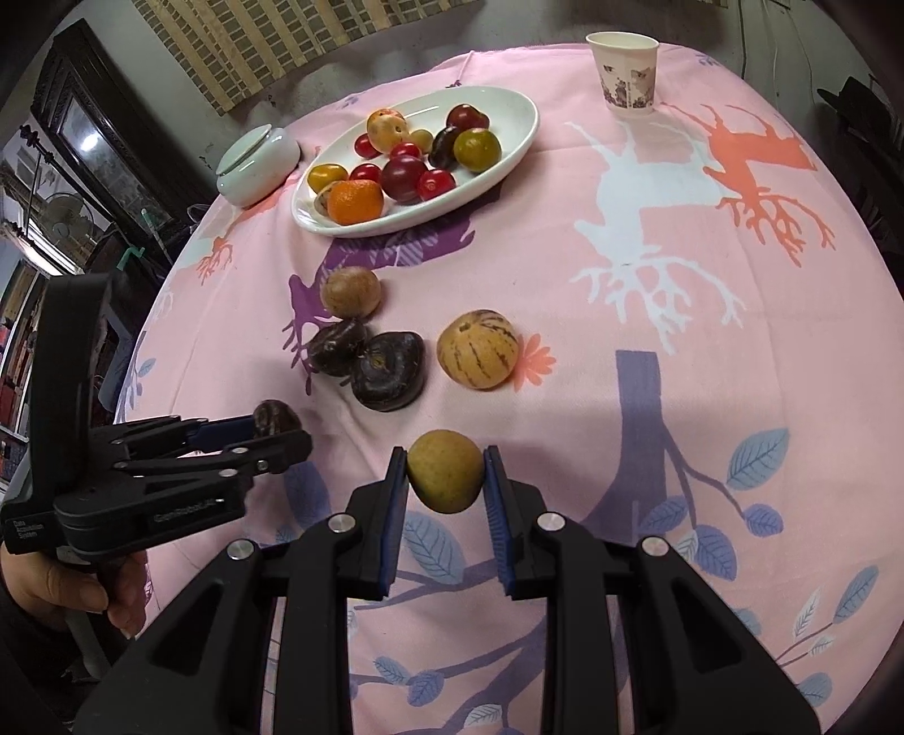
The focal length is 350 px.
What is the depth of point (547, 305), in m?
0.196
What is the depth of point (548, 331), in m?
0.190
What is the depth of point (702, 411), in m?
0.142
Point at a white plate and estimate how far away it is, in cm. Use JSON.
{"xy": [513, 113], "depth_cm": 27.1}
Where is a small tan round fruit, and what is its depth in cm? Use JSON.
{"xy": [444, 460], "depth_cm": 11.0}
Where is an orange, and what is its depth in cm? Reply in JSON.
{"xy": [353, 202], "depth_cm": 24.5}
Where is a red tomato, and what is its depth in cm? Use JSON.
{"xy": [434, 182], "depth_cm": 23.2}
